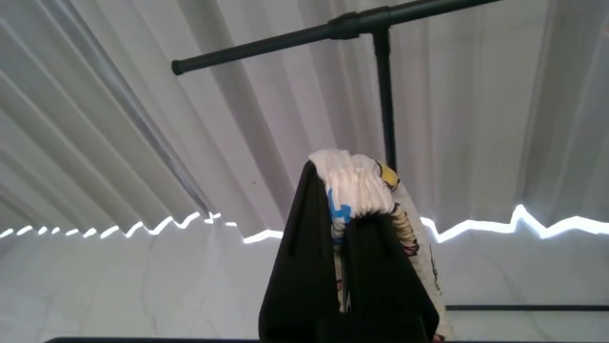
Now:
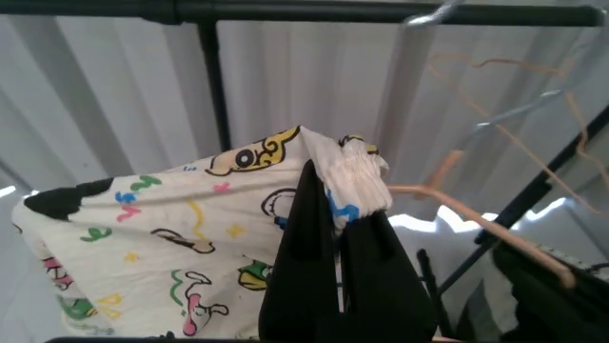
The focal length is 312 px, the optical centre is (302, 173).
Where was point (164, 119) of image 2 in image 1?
[317, 135]
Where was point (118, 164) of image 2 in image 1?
[277, 181]
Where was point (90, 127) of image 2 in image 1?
[260, 148]
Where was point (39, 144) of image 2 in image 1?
[224, 166]
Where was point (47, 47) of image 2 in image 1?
[235, 87]
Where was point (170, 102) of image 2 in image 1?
[324, 119]
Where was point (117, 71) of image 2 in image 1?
[282, 98]
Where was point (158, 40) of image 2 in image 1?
[315, 65]
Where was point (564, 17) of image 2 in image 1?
out of view
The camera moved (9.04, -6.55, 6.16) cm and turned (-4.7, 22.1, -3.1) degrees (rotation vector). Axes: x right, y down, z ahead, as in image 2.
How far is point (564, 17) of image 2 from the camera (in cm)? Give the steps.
Match in image 1: out of view, so can't triangulate
Depth by eye ≈ 38.7 cm
